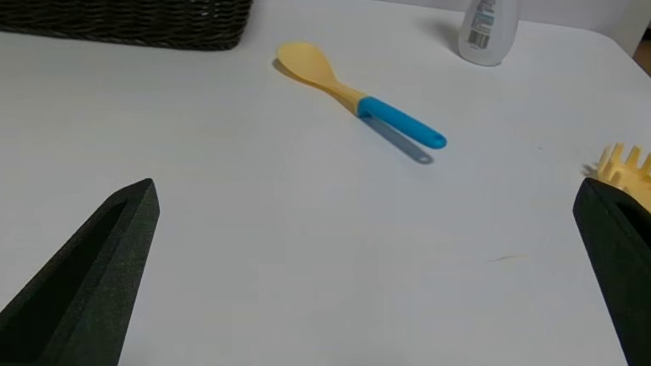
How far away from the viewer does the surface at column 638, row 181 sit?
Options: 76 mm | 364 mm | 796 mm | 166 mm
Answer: 364 mm
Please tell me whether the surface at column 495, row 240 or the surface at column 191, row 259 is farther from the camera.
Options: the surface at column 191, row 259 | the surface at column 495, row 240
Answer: the surface at column 495, row 240
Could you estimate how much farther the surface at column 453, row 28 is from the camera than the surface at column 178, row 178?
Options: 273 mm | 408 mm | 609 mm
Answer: 273 mm
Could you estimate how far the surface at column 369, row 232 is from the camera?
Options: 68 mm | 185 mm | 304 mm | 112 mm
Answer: 304 mm
